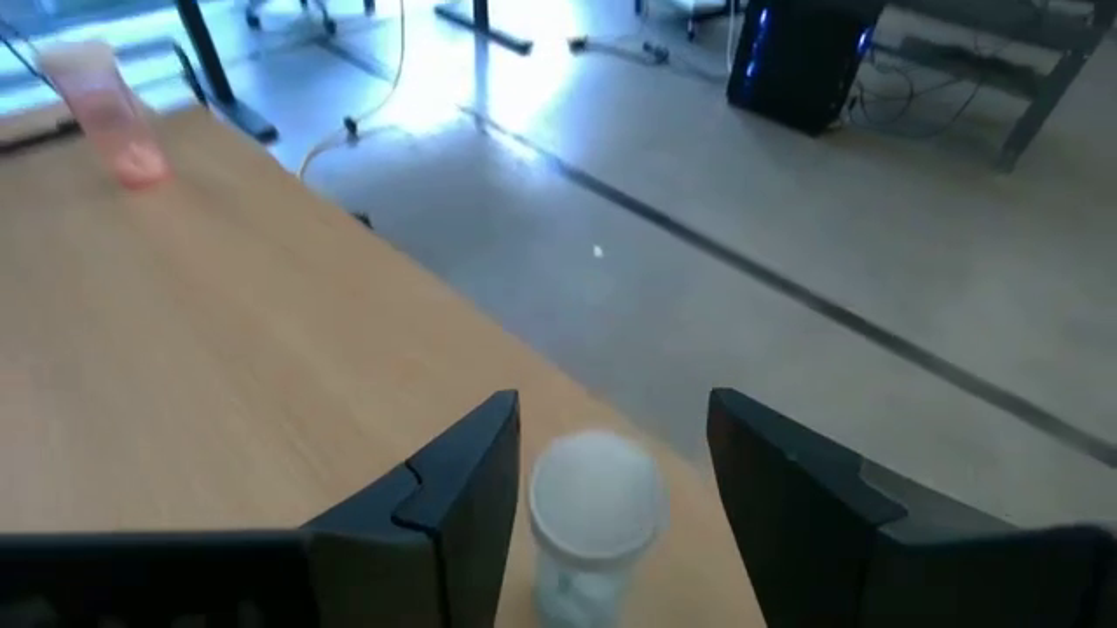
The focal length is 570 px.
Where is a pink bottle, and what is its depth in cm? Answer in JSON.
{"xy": [107, 119], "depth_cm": 25.1}
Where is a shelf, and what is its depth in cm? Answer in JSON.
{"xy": [229, 384], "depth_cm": 19.3}
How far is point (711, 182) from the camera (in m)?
2.073
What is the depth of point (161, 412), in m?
0.184
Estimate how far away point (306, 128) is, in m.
2.185
